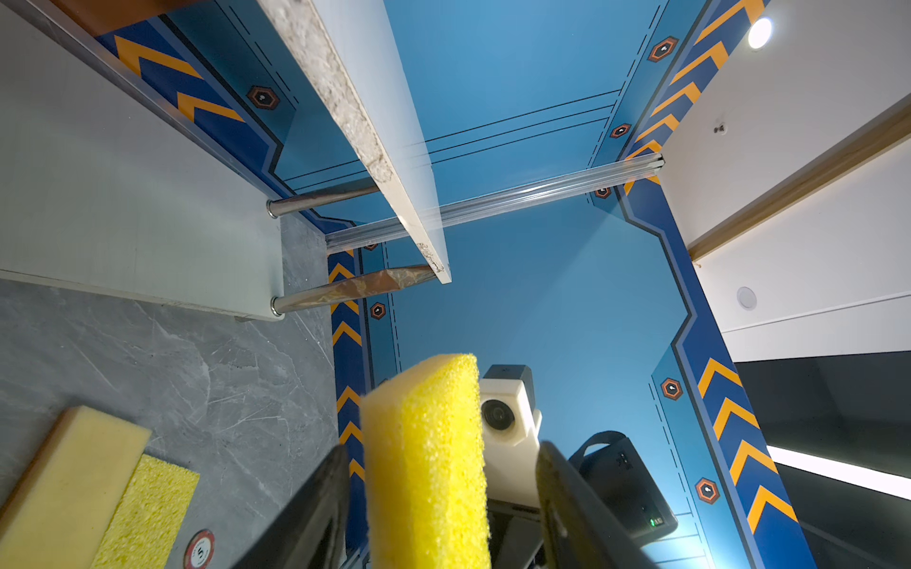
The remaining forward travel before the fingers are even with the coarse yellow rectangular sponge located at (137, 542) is 11.2 centimetres.
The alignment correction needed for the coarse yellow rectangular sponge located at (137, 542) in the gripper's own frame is 29.5 centimetres to the left and 26.6 centimetres down.
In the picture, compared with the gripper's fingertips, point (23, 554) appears lower.
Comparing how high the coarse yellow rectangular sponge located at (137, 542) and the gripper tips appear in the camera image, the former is lower.
